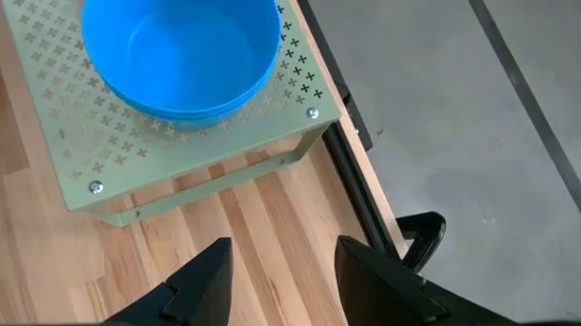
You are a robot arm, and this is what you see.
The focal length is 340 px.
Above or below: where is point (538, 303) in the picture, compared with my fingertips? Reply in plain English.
Point (538, 303) appears below the fingertips in the picture.
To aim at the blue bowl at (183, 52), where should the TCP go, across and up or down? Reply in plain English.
6.2 centimeters to the left and 6.3 centimeters up, then it's aligned.
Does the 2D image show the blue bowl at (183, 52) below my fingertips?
No.
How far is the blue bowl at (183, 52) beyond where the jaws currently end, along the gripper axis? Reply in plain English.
I'd say 17.4 centimeters.
